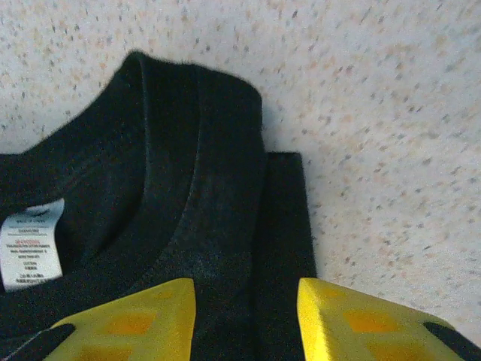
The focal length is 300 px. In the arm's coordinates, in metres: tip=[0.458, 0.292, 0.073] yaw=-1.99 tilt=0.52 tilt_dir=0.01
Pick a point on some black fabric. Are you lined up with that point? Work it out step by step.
Black fabric: at (282, 255)
Going straight down, the gripper lands at: (266, 261)
Offset right in the image ≈ 0.008 m
Offset up in the image ≈ 0.002 m
Image right, in the arm's axes = (cos(yaw), sin(yaw)) = (cos(-1.99), sin(-1.99)) = (-0.407, -0.913)
Image up, in the arm's axes = (-sin(yaw), cos(yaw)) = (0.913, -0.407)
Move = offset right × image right + offset up × image up = 0.008 × (-0.407, -0.913) + 0.002 × (0.913, -0.407) = (-0.001, -0.008) m
New position = tip + move = (0.458, 0.292) + (-0.001, -0.008) = (0.457, 0.284) m
Length of the move = √((-0.001)² + (-0.008)²) = 0.008 m
Lined up (within 0.02 m)? 0.008 < 0.02, so yes
